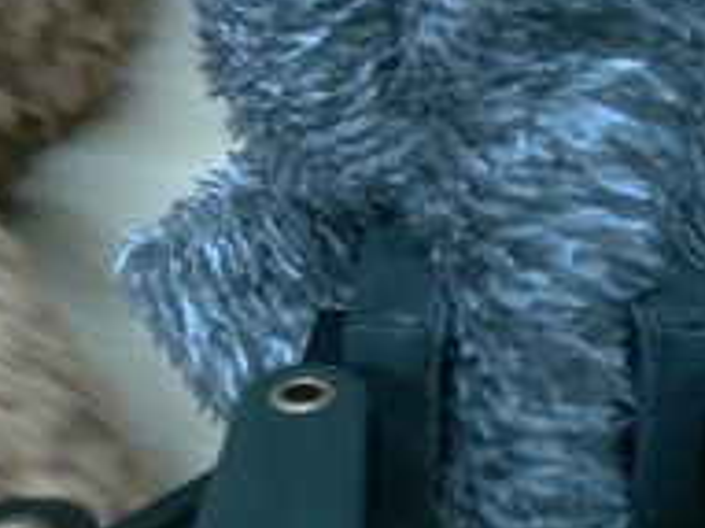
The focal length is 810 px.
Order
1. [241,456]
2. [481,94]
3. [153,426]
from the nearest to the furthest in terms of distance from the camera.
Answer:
[241,456] → [481,94] → [153,426]

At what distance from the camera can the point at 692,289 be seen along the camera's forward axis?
0.08 metres

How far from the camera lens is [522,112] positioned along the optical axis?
0.09m

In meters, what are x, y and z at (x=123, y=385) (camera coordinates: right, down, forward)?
(-0.044, 0.024, 0.165)

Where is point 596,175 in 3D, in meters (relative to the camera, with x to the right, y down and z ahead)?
(0.026, -0.009, 0.083)

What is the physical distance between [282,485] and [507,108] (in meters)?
0.05

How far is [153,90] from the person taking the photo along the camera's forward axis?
18.4 centimetres

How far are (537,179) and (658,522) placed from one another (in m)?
0.04

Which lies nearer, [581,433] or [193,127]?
[581,433]

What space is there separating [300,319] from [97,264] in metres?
0.09

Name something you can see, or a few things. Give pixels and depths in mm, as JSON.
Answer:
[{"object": "grey fuzzy cloth", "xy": [544, 142], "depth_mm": 84}]

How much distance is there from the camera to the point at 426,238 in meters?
0.09

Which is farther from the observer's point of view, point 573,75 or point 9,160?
point 9,160

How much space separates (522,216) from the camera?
0.08 meters

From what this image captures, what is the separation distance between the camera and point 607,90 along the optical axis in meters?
0.08

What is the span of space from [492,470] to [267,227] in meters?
0.04

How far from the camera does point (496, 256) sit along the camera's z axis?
84 millimetres

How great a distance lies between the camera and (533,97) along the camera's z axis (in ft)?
0.28
